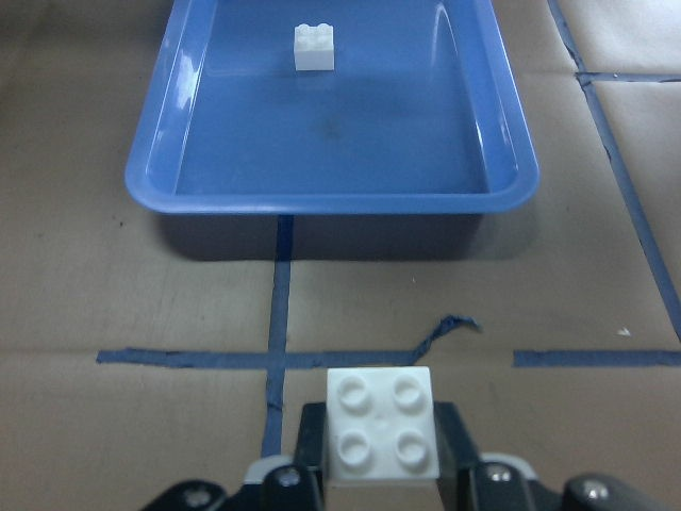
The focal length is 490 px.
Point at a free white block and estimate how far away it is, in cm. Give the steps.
Pixel: (379, 407)
Edges: (380, 368), (384, 480)
Apparent size = sqrt((384 - 380)**2 + (480 - 368)**2) = 112 px
True size ~ 3.2 cm
Depth = focal length * true size / apparent size = 490 * 3.2 / 112 = 14.0 cm
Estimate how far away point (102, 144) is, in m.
0.369
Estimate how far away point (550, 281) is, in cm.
30.7
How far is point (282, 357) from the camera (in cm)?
28.1
